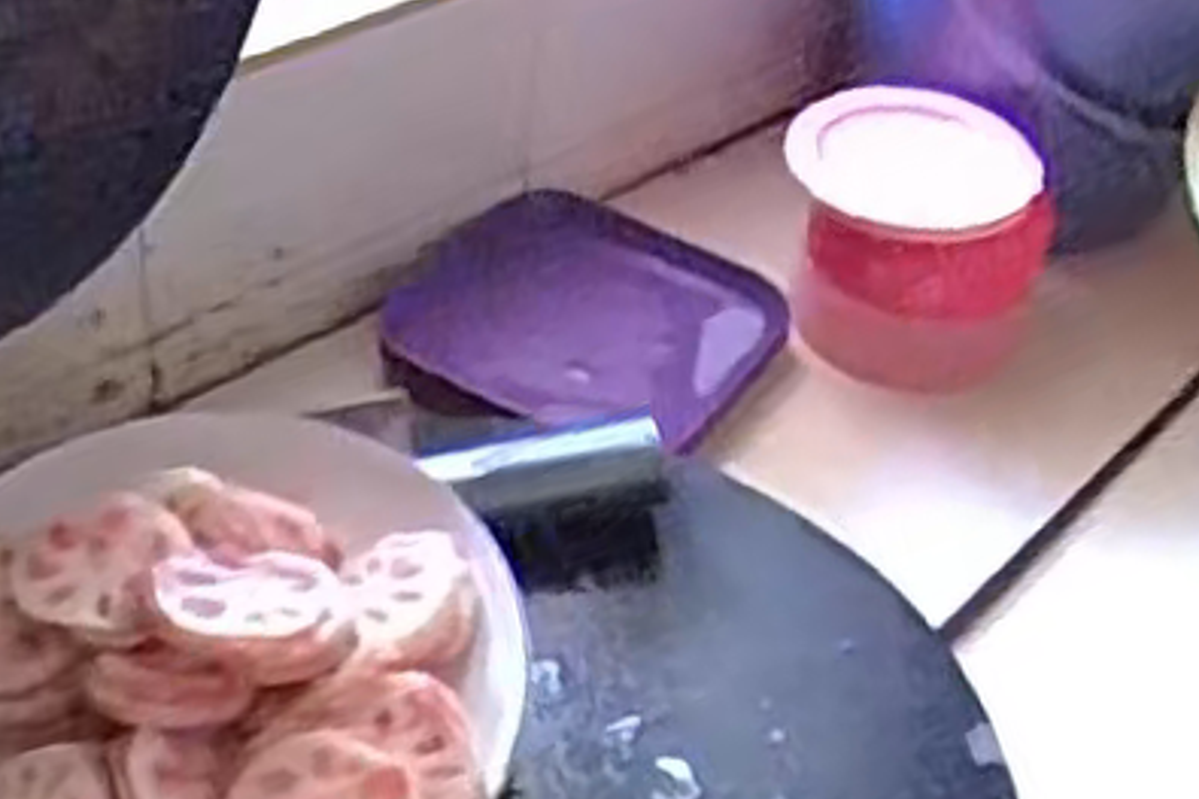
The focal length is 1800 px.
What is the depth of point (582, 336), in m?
0.77
